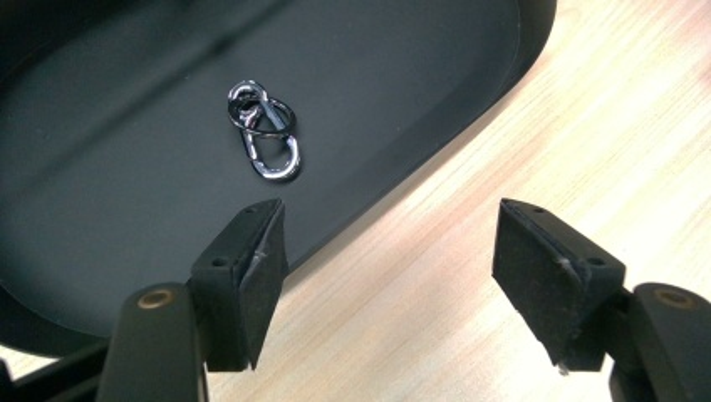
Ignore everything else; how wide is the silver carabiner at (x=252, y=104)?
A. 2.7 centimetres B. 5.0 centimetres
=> A
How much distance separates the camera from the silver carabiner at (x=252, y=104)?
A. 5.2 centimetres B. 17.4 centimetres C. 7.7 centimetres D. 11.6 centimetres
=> B
